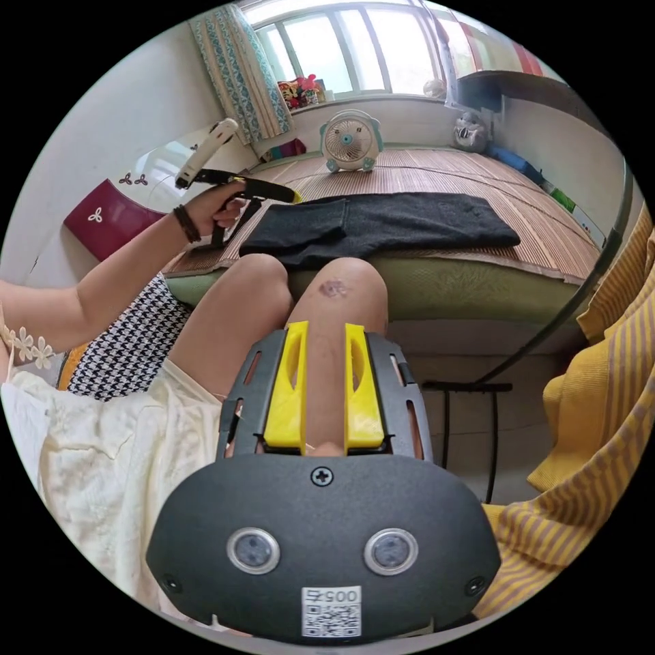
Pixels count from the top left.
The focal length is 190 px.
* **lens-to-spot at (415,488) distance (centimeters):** 4.0
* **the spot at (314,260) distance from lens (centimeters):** 44.1
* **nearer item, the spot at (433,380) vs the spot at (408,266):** spot at (408,266)
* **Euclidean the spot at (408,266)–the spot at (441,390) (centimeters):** 57.8
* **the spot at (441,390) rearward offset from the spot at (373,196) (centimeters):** 17.0
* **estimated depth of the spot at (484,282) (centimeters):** 34.1
